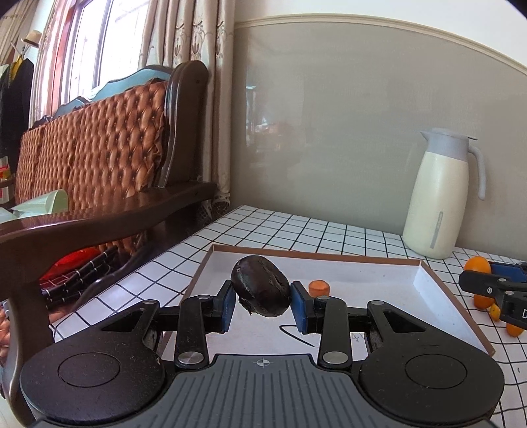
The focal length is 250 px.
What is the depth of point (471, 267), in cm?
15.8
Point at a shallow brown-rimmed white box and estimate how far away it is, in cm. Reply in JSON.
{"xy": [428, 296], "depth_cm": 29.8}
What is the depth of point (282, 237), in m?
0.500
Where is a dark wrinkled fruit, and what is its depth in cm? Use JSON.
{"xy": [260, 290], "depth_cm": 12.9}
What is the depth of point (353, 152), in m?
0.565
